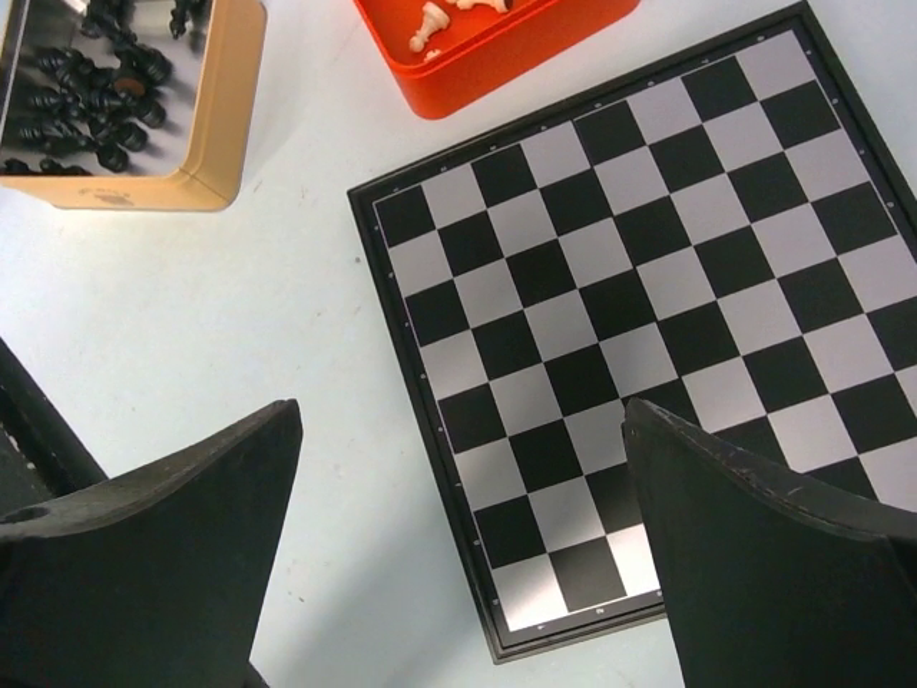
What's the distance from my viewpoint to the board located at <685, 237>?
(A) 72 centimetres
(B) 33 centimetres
B
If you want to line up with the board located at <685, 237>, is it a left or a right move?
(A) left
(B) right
B
